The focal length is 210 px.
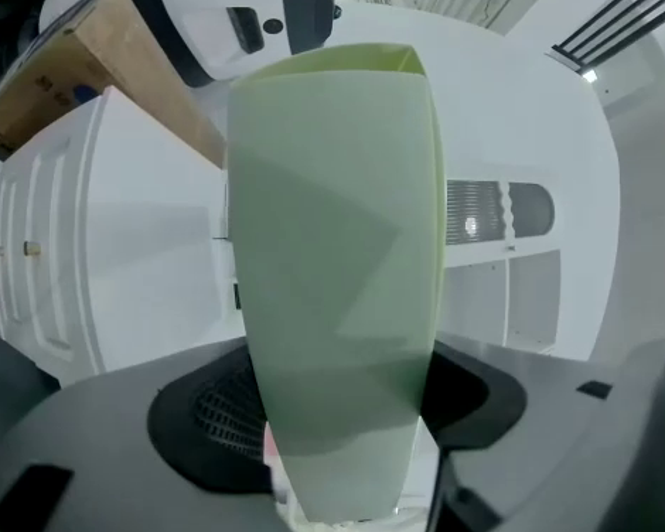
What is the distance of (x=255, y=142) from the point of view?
63 millimetres

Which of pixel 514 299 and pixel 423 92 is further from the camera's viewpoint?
pixel 514 299

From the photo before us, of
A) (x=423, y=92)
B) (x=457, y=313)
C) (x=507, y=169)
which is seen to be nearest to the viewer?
(x=423, y=92)

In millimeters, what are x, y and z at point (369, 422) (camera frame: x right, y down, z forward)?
(17, 78, 96)

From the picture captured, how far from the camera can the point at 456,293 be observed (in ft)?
2.568

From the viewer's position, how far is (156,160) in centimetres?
25.9

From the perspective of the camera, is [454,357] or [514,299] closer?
[454,357]

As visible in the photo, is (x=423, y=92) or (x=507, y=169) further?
(x=507, y=169)

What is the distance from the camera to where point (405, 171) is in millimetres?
63

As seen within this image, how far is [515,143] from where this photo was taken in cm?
74.5

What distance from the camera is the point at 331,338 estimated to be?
8.1cm

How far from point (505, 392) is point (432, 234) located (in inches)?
2.21

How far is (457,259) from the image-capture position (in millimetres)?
519

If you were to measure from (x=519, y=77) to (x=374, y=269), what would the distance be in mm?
1716

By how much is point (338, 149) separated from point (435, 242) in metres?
0.047

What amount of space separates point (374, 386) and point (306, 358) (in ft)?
0.108

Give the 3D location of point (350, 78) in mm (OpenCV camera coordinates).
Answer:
(5, -61, 53)

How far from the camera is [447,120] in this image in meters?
0.724

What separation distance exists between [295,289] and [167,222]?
0.359 m

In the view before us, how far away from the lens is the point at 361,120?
0.058 meters

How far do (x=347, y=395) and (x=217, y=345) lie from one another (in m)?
0.063

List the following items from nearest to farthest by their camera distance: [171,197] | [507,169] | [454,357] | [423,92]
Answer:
[423,92]
[454,357]
[171,197]
[507,169]

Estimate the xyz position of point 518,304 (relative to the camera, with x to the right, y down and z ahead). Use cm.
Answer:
(81.7, 20.5, 77.3)
